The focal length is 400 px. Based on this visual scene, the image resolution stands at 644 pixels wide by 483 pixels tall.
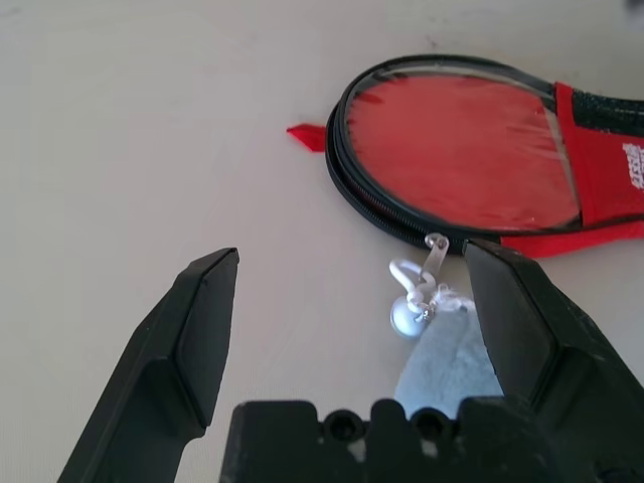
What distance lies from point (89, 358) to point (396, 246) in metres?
0.172

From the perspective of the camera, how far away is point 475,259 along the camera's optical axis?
11.4cm

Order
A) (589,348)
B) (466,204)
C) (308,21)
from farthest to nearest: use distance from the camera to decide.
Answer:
(308,21), (466,204), (589,348)

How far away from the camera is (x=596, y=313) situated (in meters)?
0.224

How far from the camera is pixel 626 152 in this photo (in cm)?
26.9

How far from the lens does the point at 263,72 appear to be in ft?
1.051

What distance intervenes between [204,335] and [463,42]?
0.395 meters

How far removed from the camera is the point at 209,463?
0.167 metres

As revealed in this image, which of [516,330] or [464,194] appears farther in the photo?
[464,194]

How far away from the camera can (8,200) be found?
227mm

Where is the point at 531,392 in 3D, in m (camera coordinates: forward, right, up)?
(0.080, 0.043, -0.030)

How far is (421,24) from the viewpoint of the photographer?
39.1 centimetres

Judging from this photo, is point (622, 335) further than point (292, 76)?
No

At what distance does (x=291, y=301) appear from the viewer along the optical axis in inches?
8.35

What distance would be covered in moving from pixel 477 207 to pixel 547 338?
18.5 cm

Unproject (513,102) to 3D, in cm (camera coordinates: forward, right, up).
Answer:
(30.9, 15.0, 11.3)

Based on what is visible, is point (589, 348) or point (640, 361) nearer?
point (589, 348)

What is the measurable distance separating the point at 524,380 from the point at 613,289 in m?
0.200

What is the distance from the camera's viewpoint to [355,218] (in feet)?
0.813

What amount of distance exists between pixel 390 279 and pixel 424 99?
0.524ft

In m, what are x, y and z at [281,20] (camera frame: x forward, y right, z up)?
(0.369, -0.039, 0.211)

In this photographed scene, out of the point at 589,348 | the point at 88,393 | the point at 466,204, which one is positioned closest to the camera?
the point at 589,348

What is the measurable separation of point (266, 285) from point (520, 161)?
0.194m
